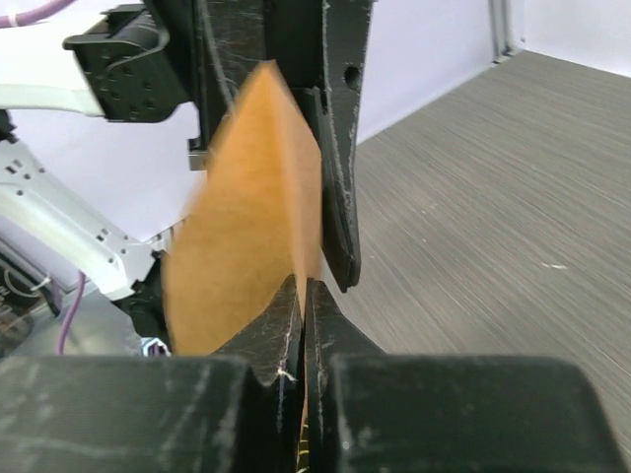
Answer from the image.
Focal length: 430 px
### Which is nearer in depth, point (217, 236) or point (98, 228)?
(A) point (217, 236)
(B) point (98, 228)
A

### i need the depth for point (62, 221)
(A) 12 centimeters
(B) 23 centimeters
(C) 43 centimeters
C

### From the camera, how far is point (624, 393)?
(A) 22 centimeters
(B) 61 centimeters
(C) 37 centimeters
C

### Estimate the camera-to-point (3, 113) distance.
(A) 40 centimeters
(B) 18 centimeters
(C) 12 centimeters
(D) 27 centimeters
A

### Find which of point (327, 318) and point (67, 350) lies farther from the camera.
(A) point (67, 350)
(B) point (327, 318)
A

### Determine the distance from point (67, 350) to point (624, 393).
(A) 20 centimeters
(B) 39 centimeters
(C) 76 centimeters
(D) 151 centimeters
C

